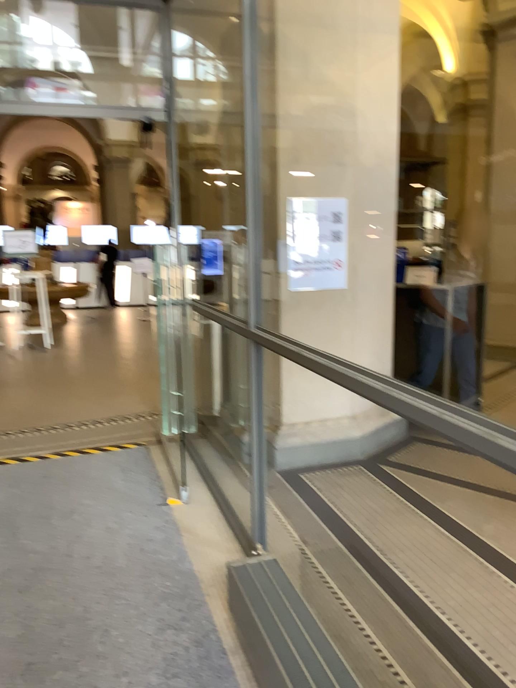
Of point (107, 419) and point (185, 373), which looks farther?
point (107, 419)

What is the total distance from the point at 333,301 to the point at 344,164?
92 cm

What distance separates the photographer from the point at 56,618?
7.72 ft

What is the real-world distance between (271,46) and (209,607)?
3.31 metres

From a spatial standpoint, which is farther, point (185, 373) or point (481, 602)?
point (185, 373)

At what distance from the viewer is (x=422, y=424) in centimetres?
127

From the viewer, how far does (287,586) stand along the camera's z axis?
2.04m

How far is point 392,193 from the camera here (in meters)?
4.37

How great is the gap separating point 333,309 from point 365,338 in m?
0.44

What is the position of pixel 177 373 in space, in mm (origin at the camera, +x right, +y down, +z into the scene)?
(-500, 193, 3496)

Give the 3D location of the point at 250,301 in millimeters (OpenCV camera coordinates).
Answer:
(-42, -187, 2604)

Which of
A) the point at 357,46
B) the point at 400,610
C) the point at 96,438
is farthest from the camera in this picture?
the point at 96,438

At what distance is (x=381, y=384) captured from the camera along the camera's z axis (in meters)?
1.46

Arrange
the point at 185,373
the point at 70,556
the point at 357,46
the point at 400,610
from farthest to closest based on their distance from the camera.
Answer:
the point at 357,46
the point at 185,373
the point at 70,556
the point at 400,610

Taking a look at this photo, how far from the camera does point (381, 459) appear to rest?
407 centimetres

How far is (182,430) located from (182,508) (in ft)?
1.53

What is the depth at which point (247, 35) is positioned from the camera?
3.75 metres

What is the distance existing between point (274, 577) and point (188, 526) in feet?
3.68

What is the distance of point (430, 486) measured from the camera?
358cm

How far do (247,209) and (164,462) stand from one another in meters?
1.73

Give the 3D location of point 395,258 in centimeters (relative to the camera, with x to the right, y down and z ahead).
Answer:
(107, -66, 449)

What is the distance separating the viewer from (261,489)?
2.67 meters

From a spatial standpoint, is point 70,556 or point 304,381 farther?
point 304,381
